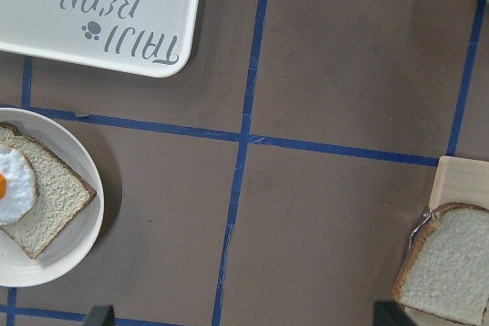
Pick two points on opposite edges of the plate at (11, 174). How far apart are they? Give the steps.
Real span ≈ 19.8 cm
Edges: (11, 109), (11, 286)
Apparent span = 286 - 109 = 177 px
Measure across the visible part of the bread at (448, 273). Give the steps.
Real span ≈ 13.2 cm
Edges: (433, 314), (475, 206)
Apparent span = √((475 - 433)² + (314 - 206)²) = 116 px
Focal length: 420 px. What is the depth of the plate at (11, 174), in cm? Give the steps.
Depth = focal length × real span / apparent span = 420 × 19.8 / 177 = 47.0 cm
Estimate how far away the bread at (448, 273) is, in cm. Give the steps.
Depth = focal length × real span / apparent span = 420 × 13.2 / 116 = 47.8 cm
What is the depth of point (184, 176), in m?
0.482
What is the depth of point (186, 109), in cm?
47.0
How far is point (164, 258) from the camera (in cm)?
49.6
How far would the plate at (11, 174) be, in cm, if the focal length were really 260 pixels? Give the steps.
Depth = focal length × real span / apparent span = 260 × 19.8 / 177 = 29.1 cm
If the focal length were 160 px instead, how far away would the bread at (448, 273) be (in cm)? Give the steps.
Depth = focal length × real span / apparent span = 160 × 13.2 / 116 = 18.2 cm
